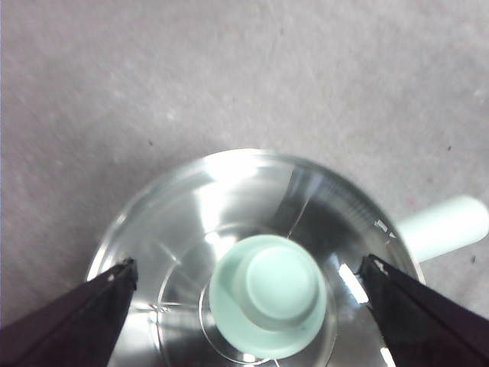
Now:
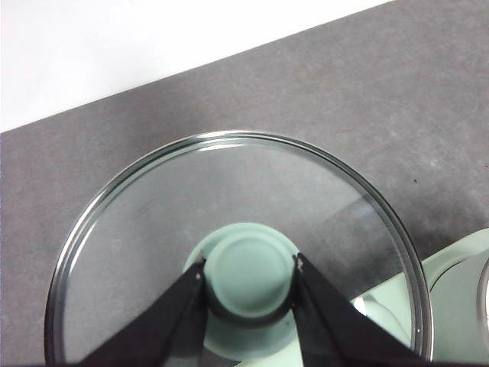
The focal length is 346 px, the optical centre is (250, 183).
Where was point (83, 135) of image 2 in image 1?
out of view
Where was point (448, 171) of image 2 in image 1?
[190, 120]
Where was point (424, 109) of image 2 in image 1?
[153, 55]
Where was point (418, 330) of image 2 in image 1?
moved
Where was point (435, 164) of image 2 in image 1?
[174, 116]
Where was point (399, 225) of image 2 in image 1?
moved
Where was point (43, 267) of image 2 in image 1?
out of view
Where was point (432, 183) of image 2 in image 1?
[171, 141]
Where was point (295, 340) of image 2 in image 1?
moved
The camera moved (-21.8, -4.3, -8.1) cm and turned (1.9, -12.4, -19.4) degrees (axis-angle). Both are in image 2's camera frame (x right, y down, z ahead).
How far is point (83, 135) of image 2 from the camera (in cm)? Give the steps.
Same point in image 1: out of view, so can't triangulate
Depth by eye: about 44.9 cm
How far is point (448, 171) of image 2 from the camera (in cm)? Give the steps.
Same point in image 1: (190, 120)
Lens distortion: small
With the camera's turn undone = (190, 120) rotated by (-1.9, 12.4, 19.4) degrees = (286, 128)
Parallax in x = 286 - 448 = -162 px
Pixels from centre = 286 - 250 = 36 px
Depth = (focal length * move right - pixels from centre * move ahead) / parallax = (346 * (-21.8) - 36 * (-8.1)) / (-162) = (-7542.8 - (-291.6)) / (-162) = -7251.2 / (-162) = 44.8 cm
